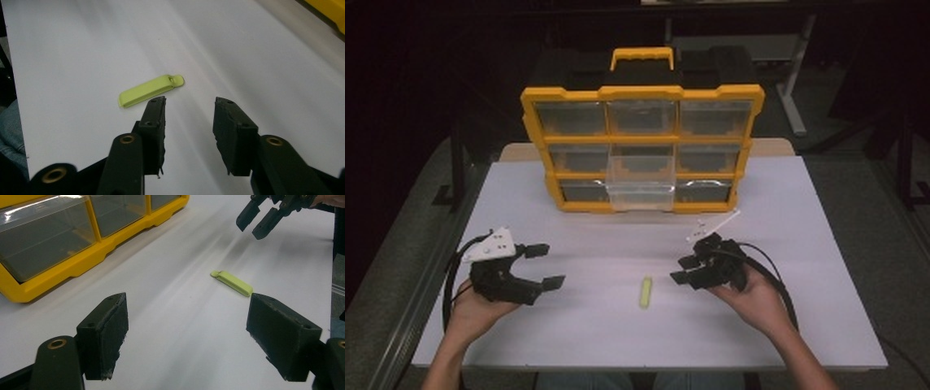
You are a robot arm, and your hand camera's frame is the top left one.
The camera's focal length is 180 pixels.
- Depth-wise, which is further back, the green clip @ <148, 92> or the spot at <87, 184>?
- The green clip @ <148, 92> is further away.
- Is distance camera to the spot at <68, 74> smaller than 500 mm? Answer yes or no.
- Yes.
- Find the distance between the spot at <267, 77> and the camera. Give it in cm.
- Roughly 17.3 cm from the viewpoint.
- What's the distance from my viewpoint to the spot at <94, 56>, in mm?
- Around 216 mm.
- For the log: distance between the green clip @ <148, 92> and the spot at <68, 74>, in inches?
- I'd say 4.3 in.
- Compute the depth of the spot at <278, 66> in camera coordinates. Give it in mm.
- Close to 176 mm.
